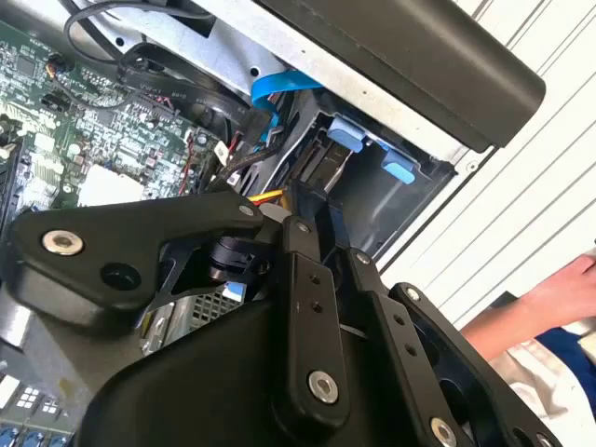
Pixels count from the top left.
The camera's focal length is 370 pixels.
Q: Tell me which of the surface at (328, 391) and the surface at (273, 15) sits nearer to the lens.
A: The surface at (328, 391) is closest.
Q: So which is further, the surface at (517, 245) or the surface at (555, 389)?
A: My answer is the surface at (555, 389).
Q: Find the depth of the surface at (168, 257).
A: The camera is 90 mm from the surface at (168, 257).
